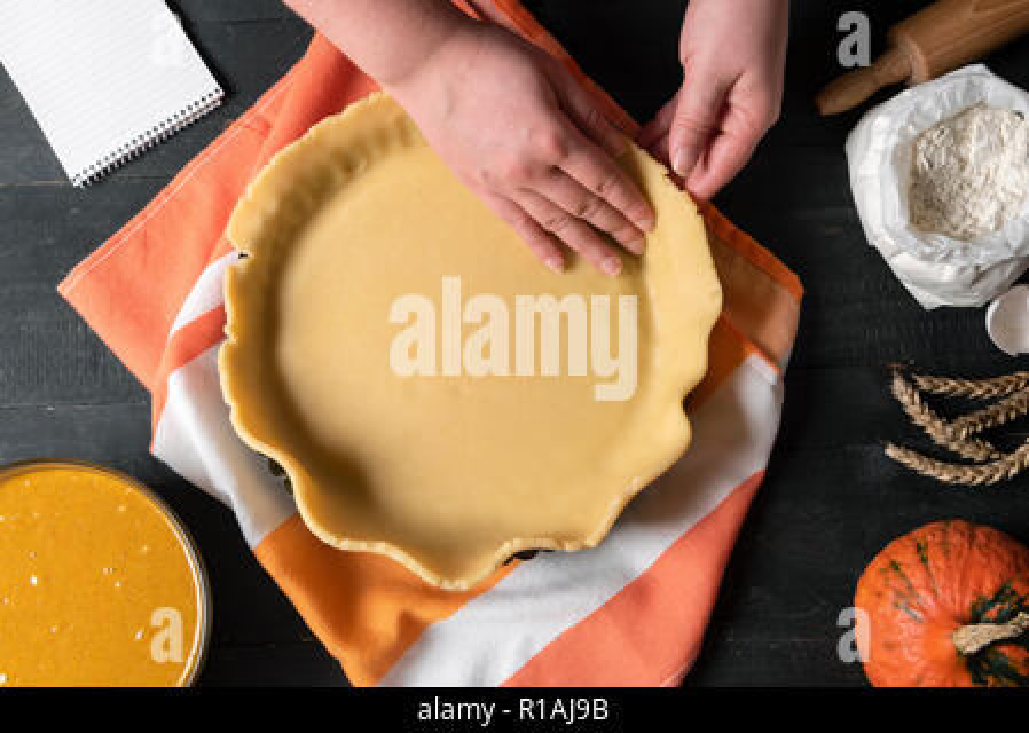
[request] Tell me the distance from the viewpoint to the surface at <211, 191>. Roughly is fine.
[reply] 830 mm
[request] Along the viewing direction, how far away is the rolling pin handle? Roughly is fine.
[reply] 829 mm
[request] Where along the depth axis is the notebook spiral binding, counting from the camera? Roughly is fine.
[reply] 835 mm
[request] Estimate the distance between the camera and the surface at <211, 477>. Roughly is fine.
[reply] 797 mm
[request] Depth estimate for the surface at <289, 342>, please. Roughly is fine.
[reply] 780 mm
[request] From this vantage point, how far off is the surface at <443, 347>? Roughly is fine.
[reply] 786 mm
